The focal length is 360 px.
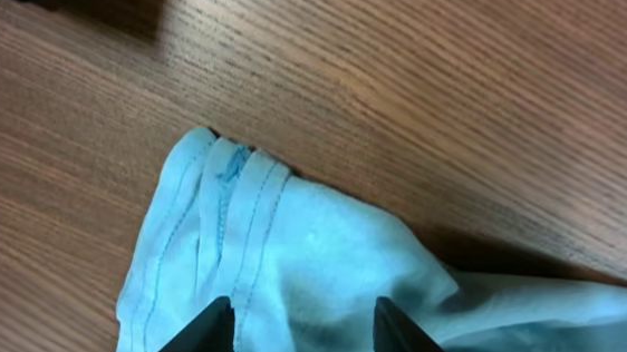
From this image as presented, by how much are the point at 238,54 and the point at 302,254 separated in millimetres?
76

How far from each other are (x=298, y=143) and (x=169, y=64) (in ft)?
0.18

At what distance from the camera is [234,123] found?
0.14 m

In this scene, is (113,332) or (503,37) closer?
(503,37)

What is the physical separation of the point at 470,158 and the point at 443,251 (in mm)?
38

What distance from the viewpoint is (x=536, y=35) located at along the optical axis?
0.12 metres

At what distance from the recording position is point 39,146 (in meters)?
0.14

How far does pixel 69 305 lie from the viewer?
6.44 inches

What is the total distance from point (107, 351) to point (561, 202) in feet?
0.69

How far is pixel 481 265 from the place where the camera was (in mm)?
145

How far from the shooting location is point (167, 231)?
0.14 meters

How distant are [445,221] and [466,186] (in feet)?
0.05

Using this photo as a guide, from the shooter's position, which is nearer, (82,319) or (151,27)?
(151,27)

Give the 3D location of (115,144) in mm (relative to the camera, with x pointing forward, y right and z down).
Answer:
(143, -79, -13)

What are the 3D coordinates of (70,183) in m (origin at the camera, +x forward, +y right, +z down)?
(0.148, -0.101, 0.003)

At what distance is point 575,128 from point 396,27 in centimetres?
7.3

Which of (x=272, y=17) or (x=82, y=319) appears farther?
(x=82, y=319)

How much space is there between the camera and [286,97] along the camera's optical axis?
0.440ft

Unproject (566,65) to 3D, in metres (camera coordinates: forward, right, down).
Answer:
(0.125, 0.086, -0.038)

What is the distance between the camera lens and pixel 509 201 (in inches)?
5.43

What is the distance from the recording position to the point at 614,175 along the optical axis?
0.13 metres
